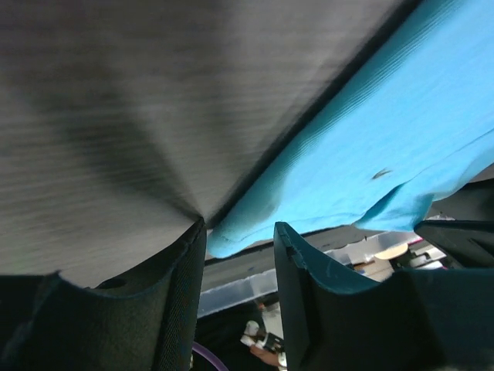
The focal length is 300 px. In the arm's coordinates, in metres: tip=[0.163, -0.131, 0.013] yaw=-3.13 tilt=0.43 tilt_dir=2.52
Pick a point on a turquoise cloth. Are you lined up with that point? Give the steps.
Turquoise cloth: at (405, 134)
Spot straight below the gripper: (240, 224)
Error right in the image ~ 0.074 m
Error up in the image ~ 0.038 m
Image right, in the arm's axes = (cos(yaw), sin(yaw)) = (cos(-3.13), sin(-3.13)) = (-1.000, -0.012)
Image up, in the arm's axes = (-sin(yaw), cos(yaw)) = (0.012, -1.000)
Move = error right * image right + error up * image up = 0.074 * (-1.000, -0.012) + 0.038 * (0.012, -1.000) = (-0.074, -0.039) m
Goal = tip + move = (0.163, -0.131) + (-0.074, -0.039) = (0.089, -0.170) m
Distance to move = sqrt((-0.074)**2 + (-0.039)**2) = 0.084 m
Lined up (within 0.02 m)? 0.084 >= 0.02, so no
